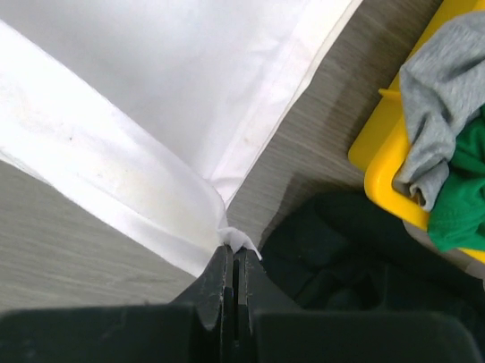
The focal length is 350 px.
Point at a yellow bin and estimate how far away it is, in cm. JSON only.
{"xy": [379, 151], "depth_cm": 20.2}
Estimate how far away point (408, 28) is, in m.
0.23
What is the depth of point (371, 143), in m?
0.23
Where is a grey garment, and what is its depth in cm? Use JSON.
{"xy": [477, 55], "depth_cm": 16.8}
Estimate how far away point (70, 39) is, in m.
0.19
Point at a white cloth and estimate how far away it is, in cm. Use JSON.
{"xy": [142, 106], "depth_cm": 21.1}
